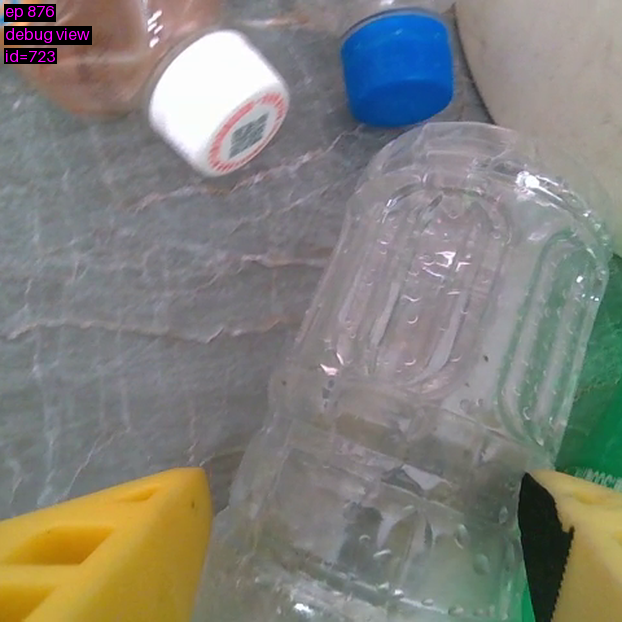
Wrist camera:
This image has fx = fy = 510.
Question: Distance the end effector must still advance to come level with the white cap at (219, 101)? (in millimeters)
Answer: 51 mm

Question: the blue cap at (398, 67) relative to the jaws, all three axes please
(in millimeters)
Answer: Right by 8 mm, up by 72 mm and forward by 76 mm

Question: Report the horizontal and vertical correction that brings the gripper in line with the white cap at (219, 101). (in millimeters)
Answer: Left by 33 mm and up by 65 mm

